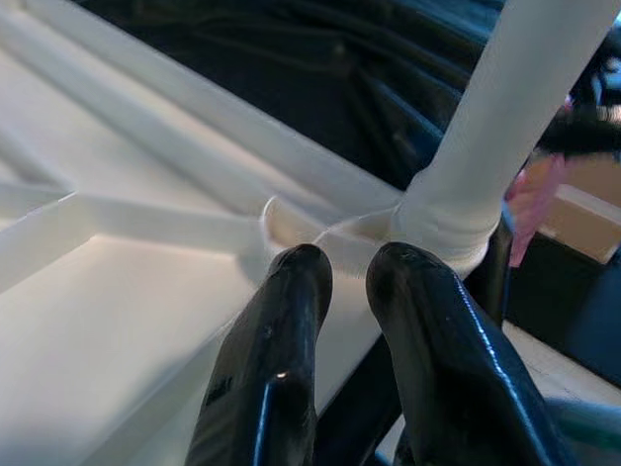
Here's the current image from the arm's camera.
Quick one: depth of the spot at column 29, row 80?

about 29.1cm

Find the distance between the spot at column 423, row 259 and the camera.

about 8.2cm

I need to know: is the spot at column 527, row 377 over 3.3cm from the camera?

yes

